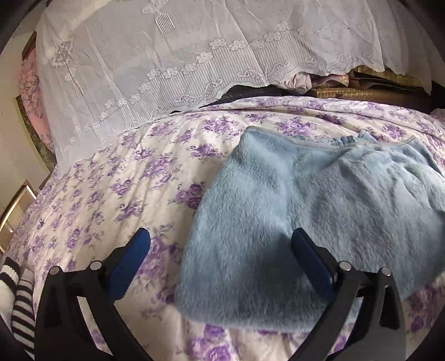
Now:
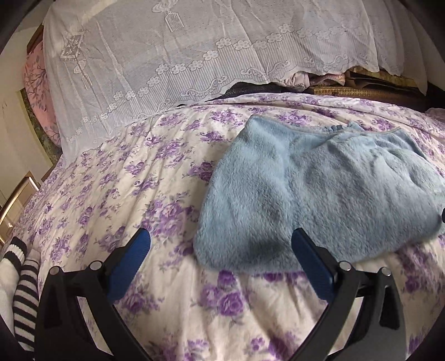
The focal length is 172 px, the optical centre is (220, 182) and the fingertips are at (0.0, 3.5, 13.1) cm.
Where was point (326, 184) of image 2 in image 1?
[337, 224]
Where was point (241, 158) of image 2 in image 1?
[233, 187]
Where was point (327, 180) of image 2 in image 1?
[339, 217]
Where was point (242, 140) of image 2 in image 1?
[236, 161]
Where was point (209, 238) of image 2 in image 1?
[193, 285]
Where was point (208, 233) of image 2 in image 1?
[193, 280]
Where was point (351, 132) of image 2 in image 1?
[364, 145]
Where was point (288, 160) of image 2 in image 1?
[291, 185]
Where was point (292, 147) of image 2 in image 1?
[296, 168]
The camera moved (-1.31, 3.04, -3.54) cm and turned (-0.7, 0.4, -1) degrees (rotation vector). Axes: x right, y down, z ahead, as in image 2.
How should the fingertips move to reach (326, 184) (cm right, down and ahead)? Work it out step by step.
Match in image 1: (337, 224)
Lens distortion: too large to triangulate
Estimated depth ≈ 14.8 cm
Right of the camera ≈ 10.5 cm
Down from the camera ≈ 0.2 cm
Offset = (right, down, depth) - fingertips = (10.5, 0.2, 14.8) - (0.0, 3.5, 13.1) = (10.5, -3.3, 1.7) cm
Would closing now pinch that exact spot? no
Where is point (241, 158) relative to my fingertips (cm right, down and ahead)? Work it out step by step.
Match in image 1: (233, 187)
Lens distortion: small
Without the rotation = (233, 187) rotated by (0.7, -0.4, 1) degrees = (232, 185)
Shift in y = 185 - 158 = 27 px
Pixels from centre = 185 - 182 = 3 px
Depth = (focal length × move down - pixels from centre × move ahead) / shift = (172 × 3.04 - 3 × (-3.54)) / 27 = (522.88 - (-10.62)) / 27 = 533.5 / 27 = 19.8 cm
Right of the camera = (x - centre x) × depth / focal length = (241 - 220) × 19.8 / 172 = 2.4 cm
Down from the camera = (y - centre y) × depth / focal length = (158 - 182) × 19.8 / 172 = -2.8 cm
Offset = (right, down, depth) - fingertips = (2.4, -2.8, 19.8) - (0.0, 3.5, 13.1) = (2.4, -6.3, 6.7) cm
Would closing now pinch that exact spot? no
